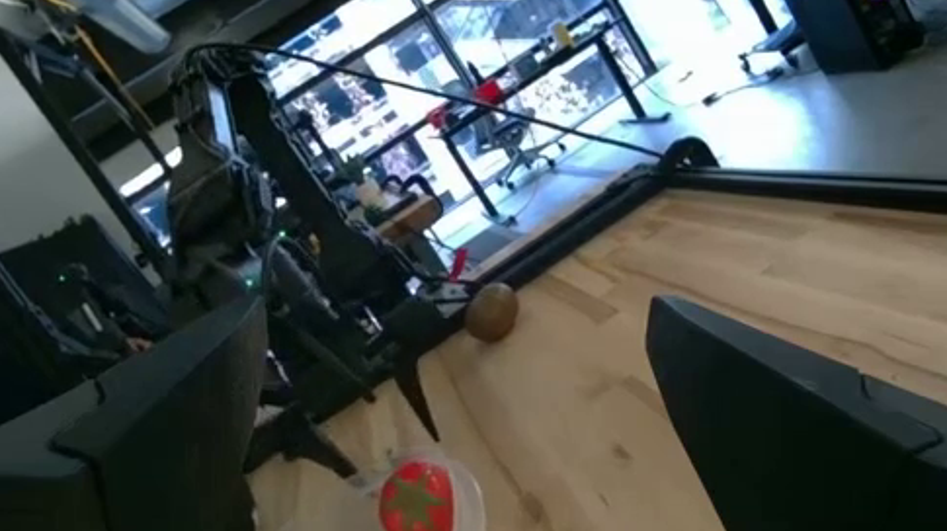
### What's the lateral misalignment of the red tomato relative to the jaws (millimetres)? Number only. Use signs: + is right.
-11

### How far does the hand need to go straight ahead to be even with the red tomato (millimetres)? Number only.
222

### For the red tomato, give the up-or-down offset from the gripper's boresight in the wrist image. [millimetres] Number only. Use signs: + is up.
-260

